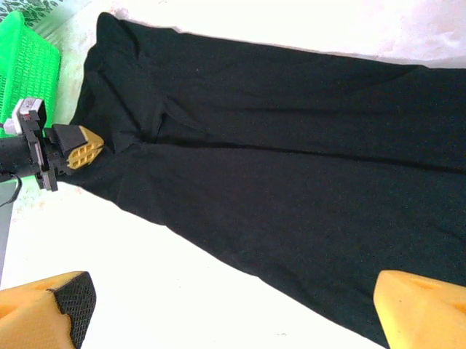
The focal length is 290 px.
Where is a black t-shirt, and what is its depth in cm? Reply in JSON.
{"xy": [311, 169], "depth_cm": 27.3}
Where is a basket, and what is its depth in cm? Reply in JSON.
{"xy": [30, 59], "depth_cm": 58.0}
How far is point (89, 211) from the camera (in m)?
0.490
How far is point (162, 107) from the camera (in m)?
0.410
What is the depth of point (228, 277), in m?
0.309
